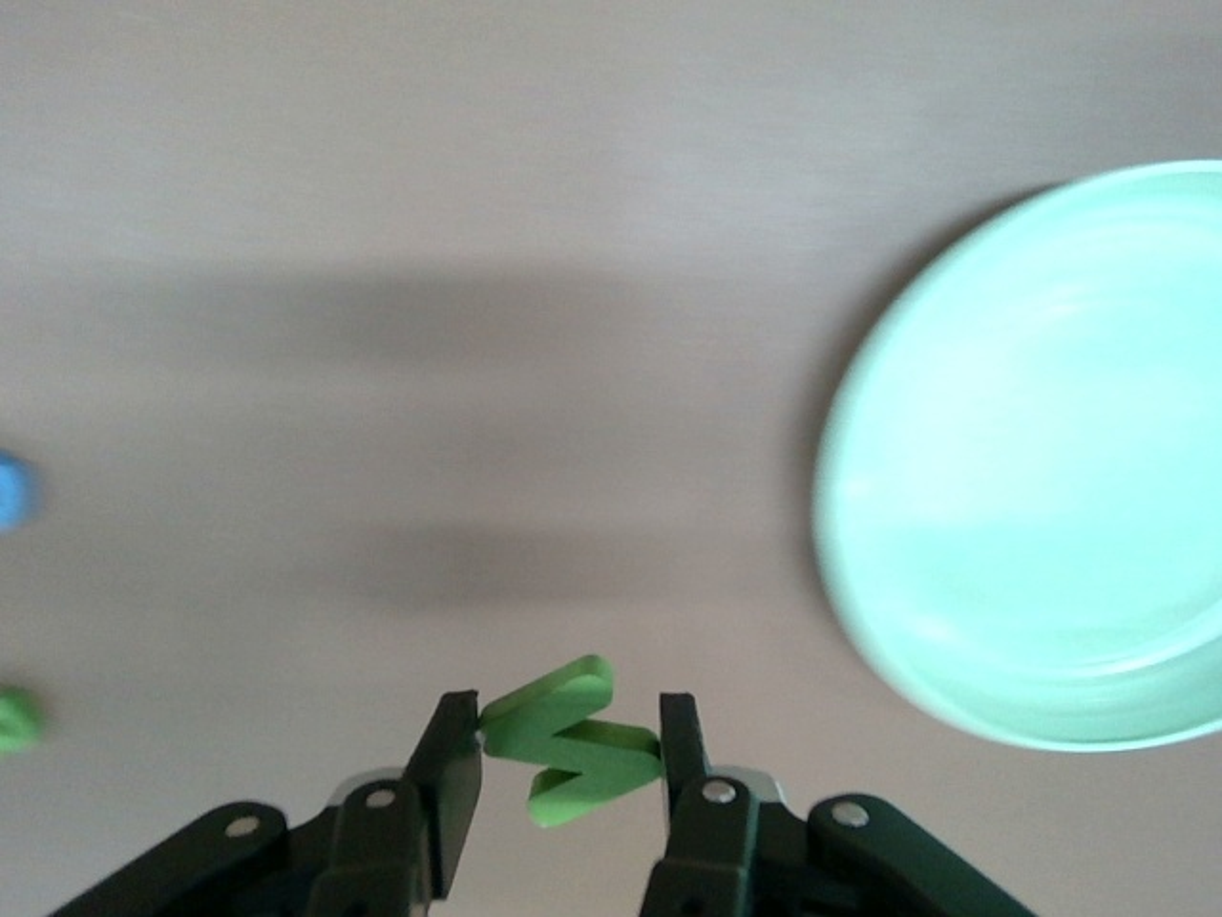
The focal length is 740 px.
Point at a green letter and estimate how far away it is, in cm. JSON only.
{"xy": [575, 755], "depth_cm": 15.0}
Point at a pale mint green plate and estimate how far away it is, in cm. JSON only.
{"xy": [1032, 461], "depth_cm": 25.6}
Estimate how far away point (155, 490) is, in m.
0.272
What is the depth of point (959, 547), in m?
0.265
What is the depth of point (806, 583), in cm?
27.5
